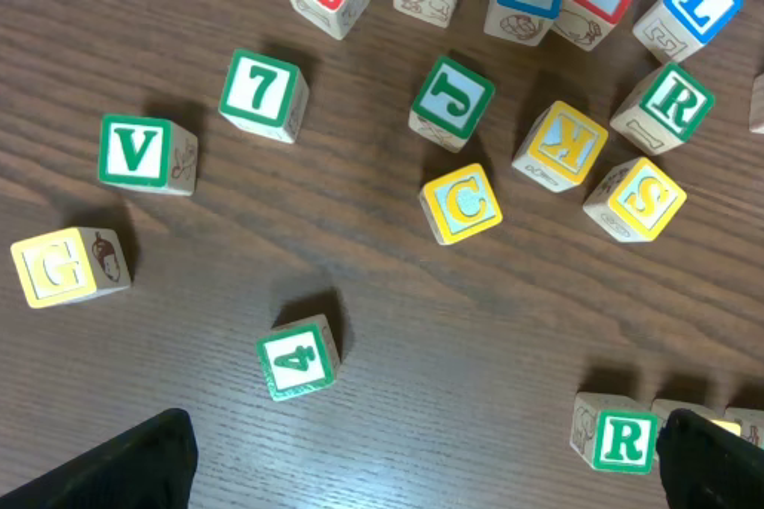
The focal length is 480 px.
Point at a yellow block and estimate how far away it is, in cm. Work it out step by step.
Position in the image: (52, 264)
Edge pixels: (19, 278), (88, 259)
Apparent size = √((88 − 19)² + (278 − 259)²) = 72 px
Physical size ≈ 3.0 cm
Distance from the camera = focal length × physical size / apparent size = 480 × 3.0 / 72 = 20.0 cm
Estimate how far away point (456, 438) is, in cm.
25.6
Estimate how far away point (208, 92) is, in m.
0.242
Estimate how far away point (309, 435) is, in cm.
25.1
